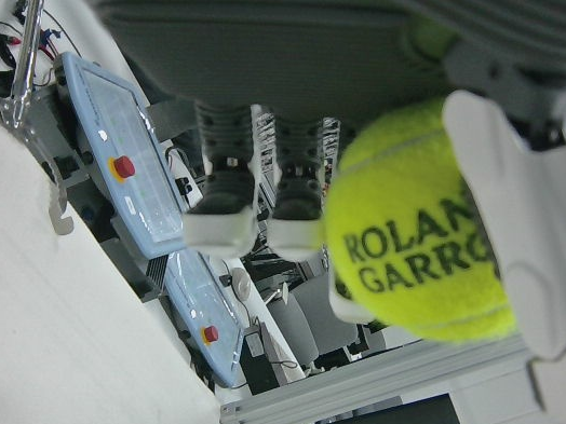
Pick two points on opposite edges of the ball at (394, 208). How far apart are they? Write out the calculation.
Physical size ≈ 5.1 cm
Endpoints: (368, 126), (437, 340)
Size in pixels = sqrt((437 - 368)^2 + (340 - 126)^2) = 225 px
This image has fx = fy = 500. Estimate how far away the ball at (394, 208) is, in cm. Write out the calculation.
Distance = focal length * physical size / size in pixels = 500 * 5.1 / 225 = 11.3 cm
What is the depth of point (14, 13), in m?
0.772
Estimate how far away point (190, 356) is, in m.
0.858
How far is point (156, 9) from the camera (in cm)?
8.5
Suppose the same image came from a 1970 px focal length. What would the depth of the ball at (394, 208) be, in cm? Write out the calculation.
Distance = focal length * physical size / size in pixels = 1970 * 5.1 / 225 = 44.7 cm
